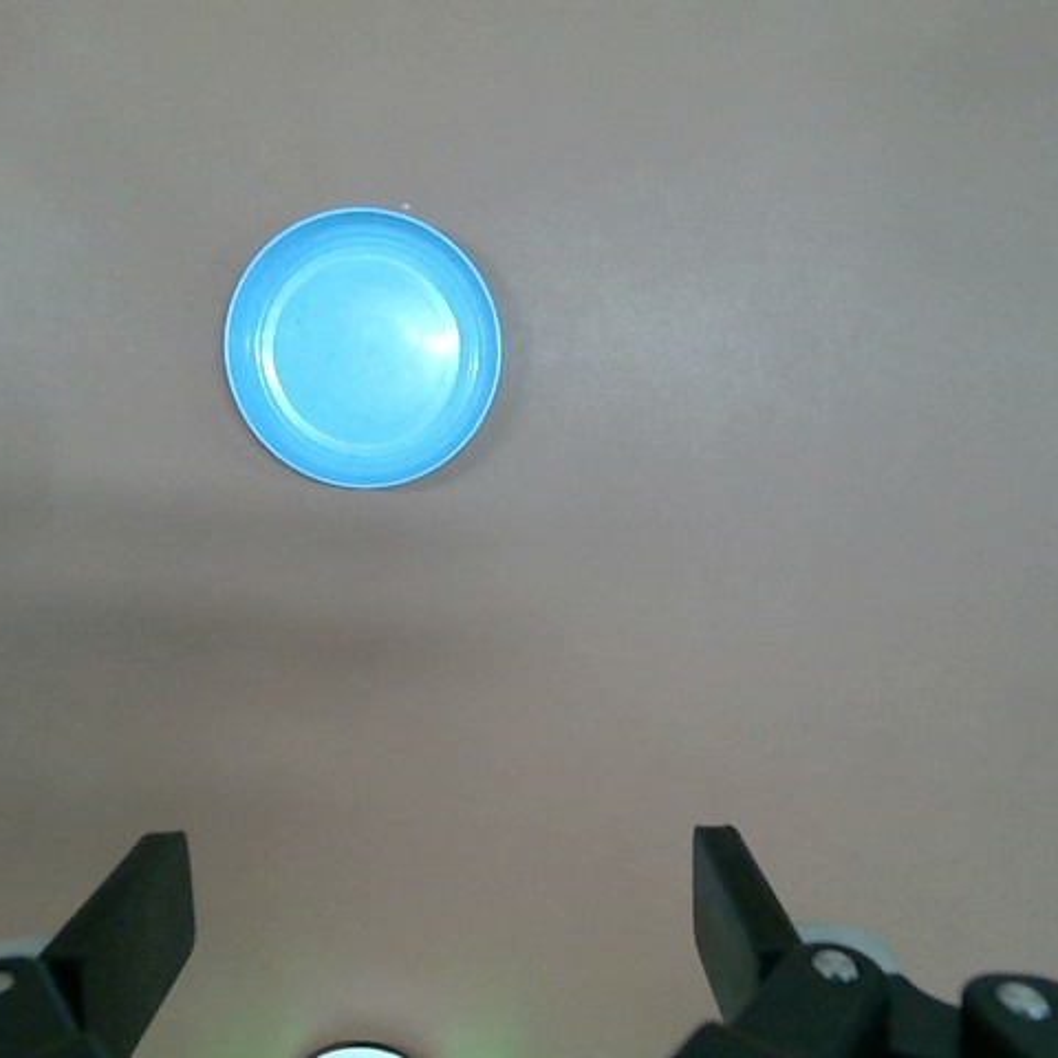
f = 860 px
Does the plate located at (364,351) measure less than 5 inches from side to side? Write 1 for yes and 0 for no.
0

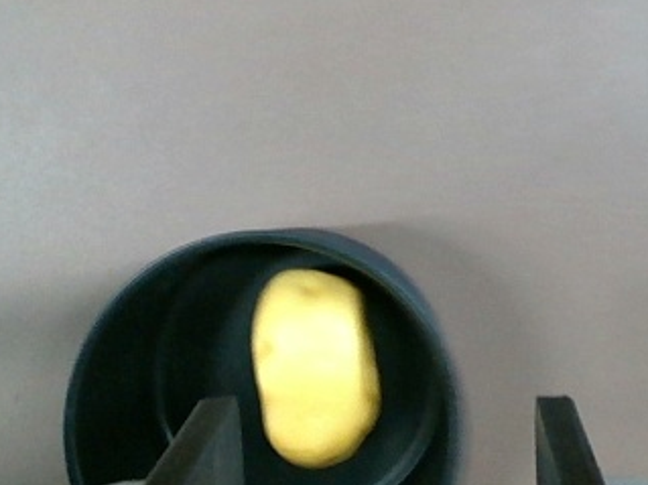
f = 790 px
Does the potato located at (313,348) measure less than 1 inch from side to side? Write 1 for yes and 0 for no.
0

